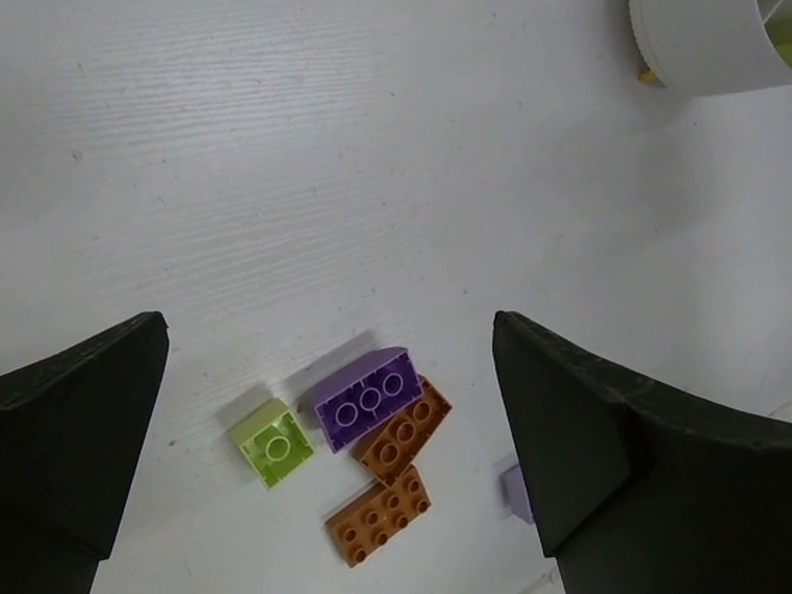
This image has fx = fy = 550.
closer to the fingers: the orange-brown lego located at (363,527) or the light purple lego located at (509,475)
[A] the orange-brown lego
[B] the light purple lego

[A]

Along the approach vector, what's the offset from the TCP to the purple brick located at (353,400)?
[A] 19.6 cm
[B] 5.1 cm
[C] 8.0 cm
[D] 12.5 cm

[B]

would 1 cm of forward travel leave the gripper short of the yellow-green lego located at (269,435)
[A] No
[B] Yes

[B]

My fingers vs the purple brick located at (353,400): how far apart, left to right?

right: 1.0 cm

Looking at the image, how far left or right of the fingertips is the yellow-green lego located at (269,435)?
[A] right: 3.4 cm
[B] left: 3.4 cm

[B]

